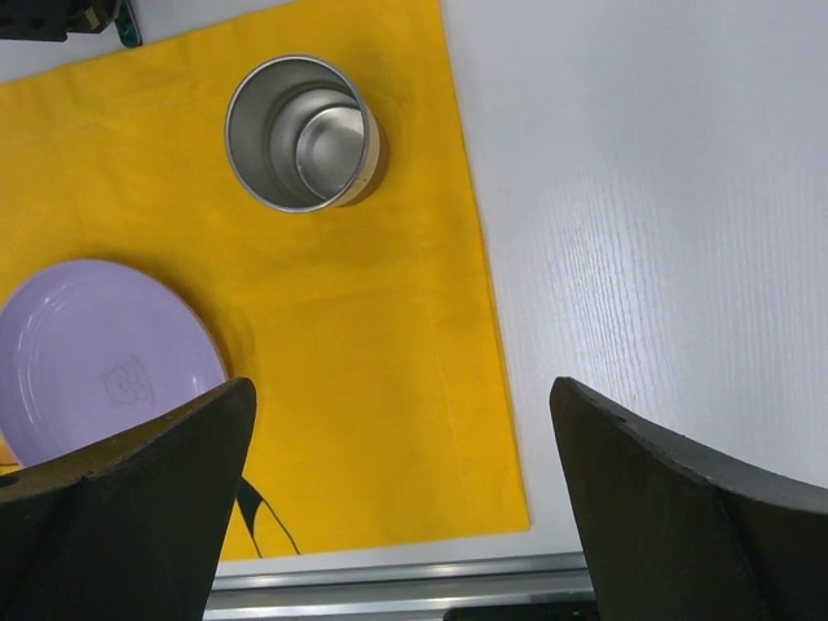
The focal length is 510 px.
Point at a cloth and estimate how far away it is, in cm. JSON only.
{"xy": [355, 311], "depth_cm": 35.2}
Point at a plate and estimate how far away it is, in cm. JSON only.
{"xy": [105, 349], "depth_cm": 38.4}
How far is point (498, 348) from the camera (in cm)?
34.2
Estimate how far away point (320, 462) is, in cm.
37.7
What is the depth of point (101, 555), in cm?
7.5
